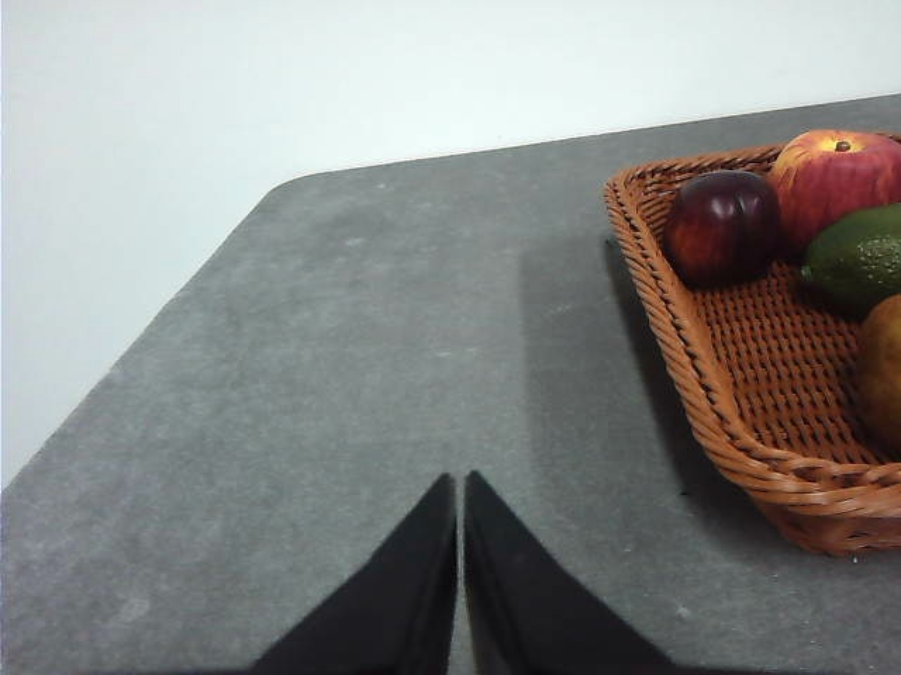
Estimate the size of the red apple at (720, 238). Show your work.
Actual size ~ 6.2 cm
Edges: (720, 170), (720, 283)
Size in the image = 283 - 170 = 113 px
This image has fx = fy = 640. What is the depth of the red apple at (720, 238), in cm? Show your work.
Depth = focal length * actual size / size in the image = 640 * 6.2 / 113 = 35.1 cm
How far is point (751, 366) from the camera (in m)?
0.309
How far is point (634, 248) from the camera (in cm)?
32.5
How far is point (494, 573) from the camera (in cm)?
8.5
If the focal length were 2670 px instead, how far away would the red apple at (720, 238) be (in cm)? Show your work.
Depth = focal length * actual size / size in the image = 2670 * 6.2 / 113 = 146.5 cm
